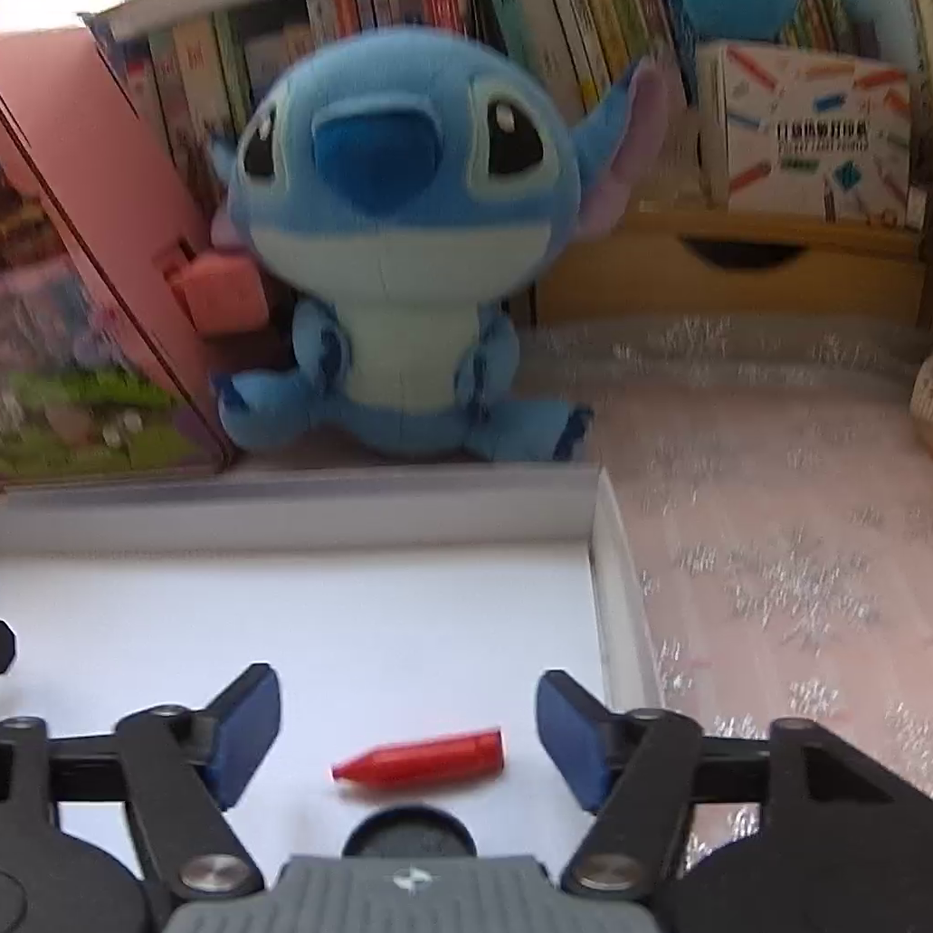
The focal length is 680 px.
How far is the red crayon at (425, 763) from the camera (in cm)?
18.1
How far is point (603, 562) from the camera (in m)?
0.216
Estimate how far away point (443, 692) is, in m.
0.199
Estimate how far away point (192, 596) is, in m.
0.244
